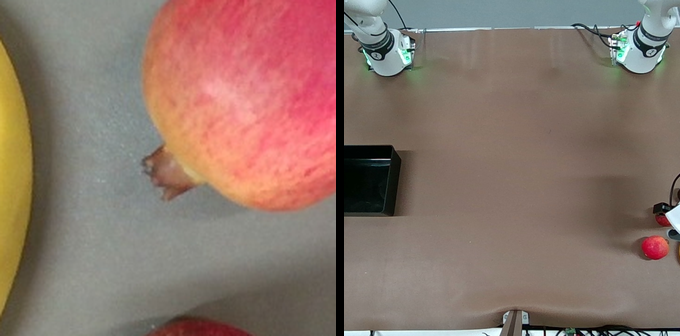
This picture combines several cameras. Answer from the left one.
When the evenly pinkish-red fruit seen at (286,63) and the spot at (135,72) are compared by camera distance, the farther is the spot at (135,72).
Out of the spot at (81,251) and the spot at (176,46), closest to the camera is the spot at (176,46).
Taking depth into account, the spot at (62,110) and the evenly pinkish-red fruit seen at (286,63) are 0.109m apart.
The spot at (113,97) and the spot at (81,251) are 0.058m apart.
The z-distance from the camera to the spot at (113,97) is 0.228m.
By my estimate, the spot at (18,10) is 0.232m from the camera.
